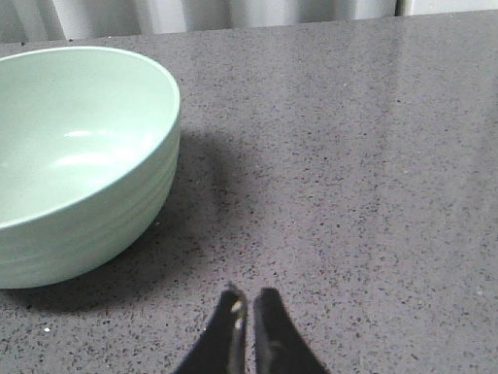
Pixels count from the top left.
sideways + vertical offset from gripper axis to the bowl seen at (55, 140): The gripper should go 15.1 cm to the left and 2.5 cm down.
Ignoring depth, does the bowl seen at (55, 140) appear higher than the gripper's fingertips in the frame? Yes.
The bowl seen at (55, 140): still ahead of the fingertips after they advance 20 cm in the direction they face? yes
